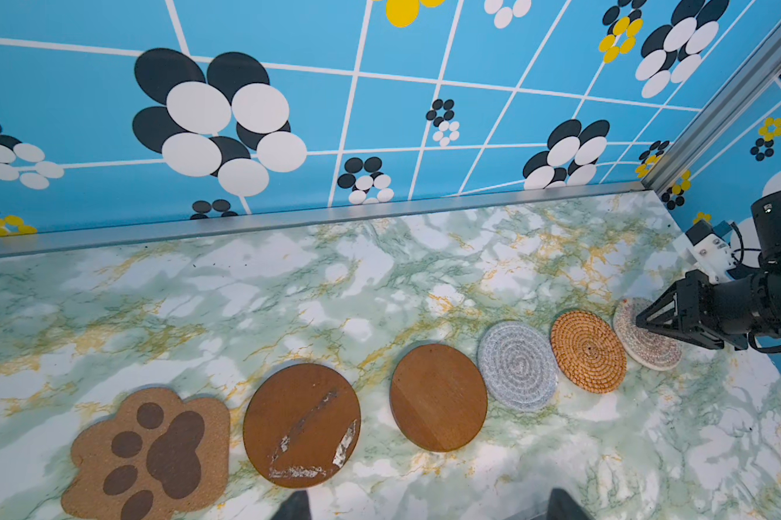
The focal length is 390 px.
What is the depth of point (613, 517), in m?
0.420
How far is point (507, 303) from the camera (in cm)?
52.4
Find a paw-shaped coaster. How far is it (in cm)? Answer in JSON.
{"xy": [150, 457], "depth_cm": 34.2}
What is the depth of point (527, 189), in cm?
67.8
